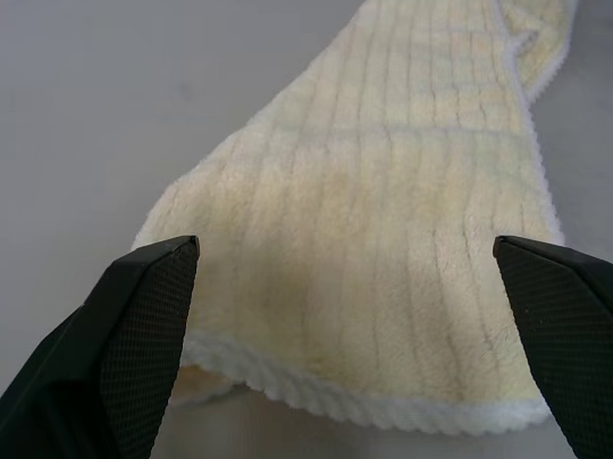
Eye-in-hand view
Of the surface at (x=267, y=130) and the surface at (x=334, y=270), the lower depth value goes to the surface at (x=334, y=270).
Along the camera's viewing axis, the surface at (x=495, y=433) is 13.6cm out.
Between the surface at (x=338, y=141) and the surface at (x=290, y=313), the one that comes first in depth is the surface at (x=290, y=313).
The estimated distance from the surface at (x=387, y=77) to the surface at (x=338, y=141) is 7.6cm.
